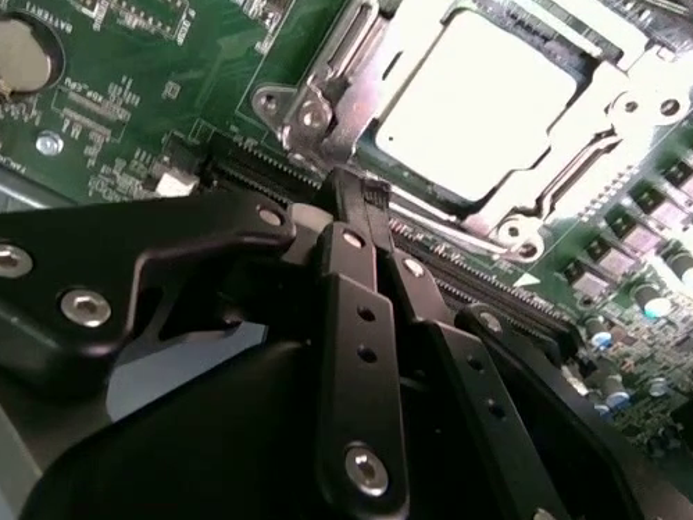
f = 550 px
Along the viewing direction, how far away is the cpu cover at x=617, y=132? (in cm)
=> Roughly 15.2 cm.
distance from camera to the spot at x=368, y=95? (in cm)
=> Roughly 14.4 cm.
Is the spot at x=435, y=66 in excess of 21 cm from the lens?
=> No.
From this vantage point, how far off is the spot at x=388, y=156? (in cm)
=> Roughly 15.8 cm.
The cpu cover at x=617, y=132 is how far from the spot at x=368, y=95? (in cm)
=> Roughly 6.9 cm.
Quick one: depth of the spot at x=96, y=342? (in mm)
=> Roughly 66 mm.
